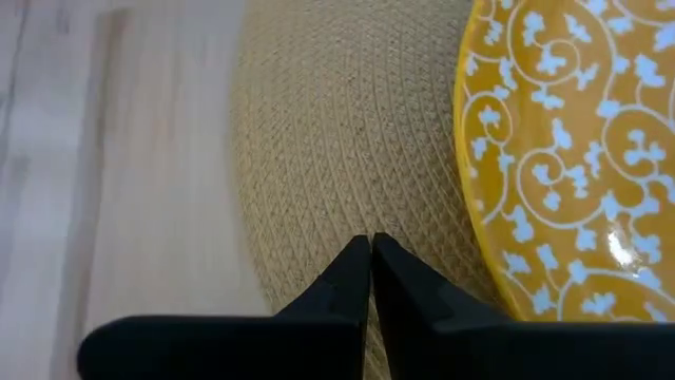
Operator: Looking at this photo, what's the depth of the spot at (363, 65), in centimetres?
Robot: 12.8 centimetres
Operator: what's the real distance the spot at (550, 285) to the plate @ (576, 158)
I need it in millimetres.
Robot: 40 millimetres
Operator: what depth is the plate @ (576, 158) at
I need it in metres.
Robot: 0.105 metres
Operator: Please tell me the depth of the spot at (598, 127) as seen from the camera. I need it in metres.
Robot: 0.106 metres
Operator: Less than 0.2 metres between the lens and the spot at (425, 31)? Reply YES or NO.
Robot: YES
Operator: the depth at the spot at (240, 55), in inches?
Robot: 5.5 inches
